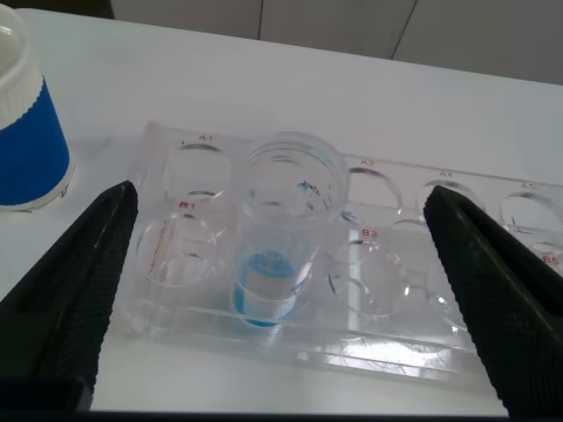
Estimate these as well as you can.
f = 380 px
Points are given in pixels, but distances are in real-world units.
The straight-line distance between pixel (x=343, y=117) and pixel (x=262, y=110) is 6 centimeters.
The picture puts pixel (x=204, y=115) at a depth of 26 centimeters.
In this image, the depth of pixel (x=343, y=117) is roughly 28 centimeters.
In this photo, of pixel (x=4, y=347) and pixel (x=558, y=191), the more distant one is pixel (x=558, y=191).
Pixel (x=55, y=184) is at a depth of 21 centimeters.
A straight line from pixel (x=55, y=184) to pixel (x=204, y=115) would be 11 centimeters long.
